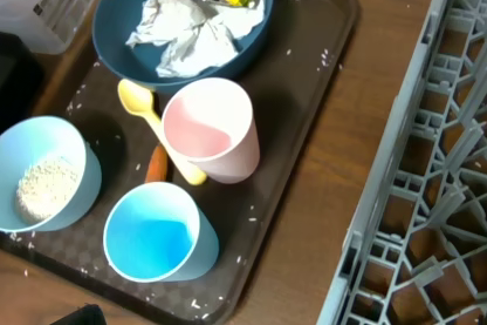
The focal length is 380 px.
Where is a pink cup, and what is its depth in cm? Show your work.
Position in the image: (208, 114)
Edges: (165, 140), (254, 124)
Size in the image = √((254 − 165)² + (140 − 124)²) = 90 px
Real size ≈ 7.6 cm
Depth = focal length × real size ÷ size in the image = 380 × 7.6 ÷ 90 = 32.1 cm
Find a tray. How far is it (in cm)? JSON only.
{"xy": [286, 80], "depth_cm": 41.0}
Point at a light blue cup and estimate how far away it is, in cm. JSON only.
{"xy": [45, 135], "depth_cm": 39.4}
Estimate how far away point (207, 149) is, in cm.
35.8
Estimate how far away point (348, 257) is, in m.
0.261
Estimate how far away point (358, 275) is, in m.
0.320
